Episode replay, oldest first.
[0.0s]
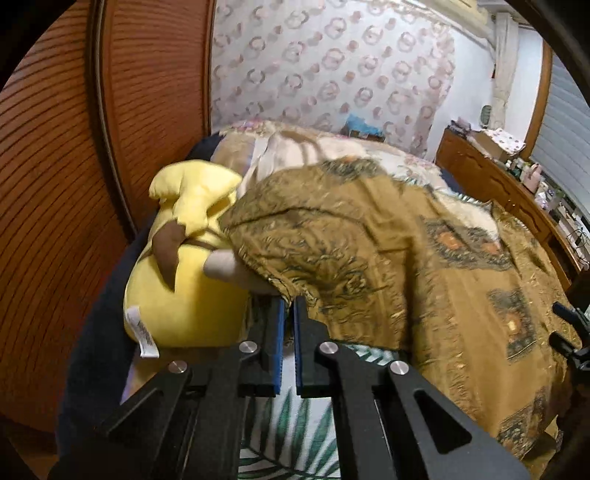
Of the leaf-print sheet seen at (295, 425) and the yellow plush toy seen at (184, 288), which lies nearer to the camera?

the leaf-print sheet

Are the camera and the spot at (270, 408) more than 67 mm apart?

yes

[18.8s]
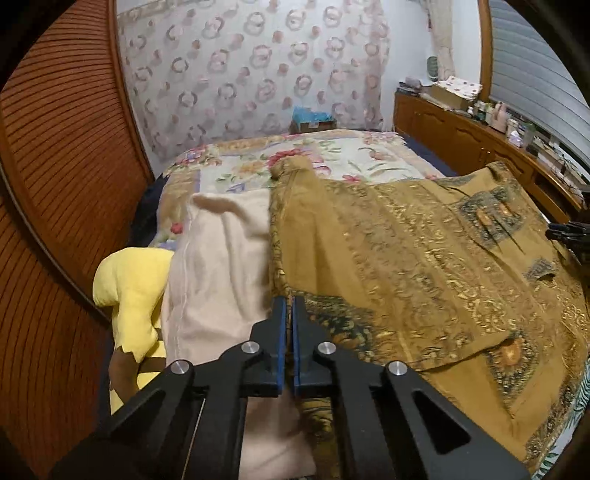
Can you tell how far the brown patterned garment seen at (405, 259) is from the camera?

199 mm

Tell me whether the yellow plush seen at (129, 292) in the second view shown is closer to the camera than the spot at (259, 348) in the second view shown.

no

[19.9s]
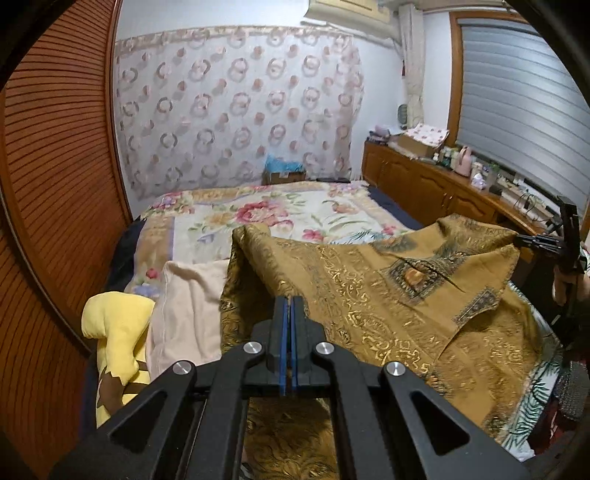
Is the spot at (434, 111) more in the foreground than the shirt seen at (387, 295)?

no

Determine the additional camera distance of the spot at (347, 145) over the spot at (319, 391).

1976 mm

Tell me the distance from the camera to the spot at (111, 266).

669 mm

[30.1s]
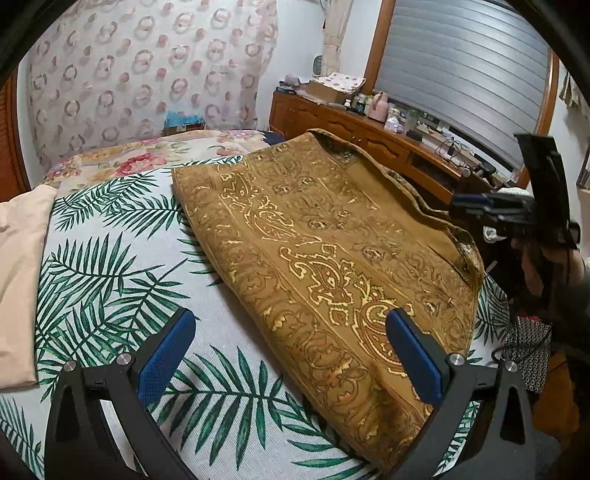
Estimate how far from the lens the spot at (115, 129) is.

1276 mm

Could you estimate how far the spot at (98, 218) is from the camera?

199 mm

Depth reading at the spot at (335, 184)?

312 mm

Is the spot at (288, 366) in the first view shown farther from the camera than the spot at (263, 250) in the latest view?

no

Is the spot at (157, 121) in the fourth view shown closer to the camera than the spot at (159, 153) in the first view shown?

no

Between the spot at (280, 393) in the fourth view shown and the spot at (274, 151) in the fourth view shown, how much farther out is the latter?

191 mm

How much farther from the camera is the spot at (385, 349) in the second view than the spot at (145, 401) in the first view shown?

84 mm

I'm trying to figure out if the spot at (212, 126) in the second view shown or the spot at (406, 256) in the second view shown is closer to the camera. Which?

the spot at (406, 256) in the second view shown

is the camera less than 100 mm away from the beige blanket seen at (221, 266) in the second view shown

no

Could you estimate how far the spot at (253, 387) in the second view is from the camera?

66 mm

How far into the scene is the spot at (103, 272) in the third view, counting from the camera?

654 mm

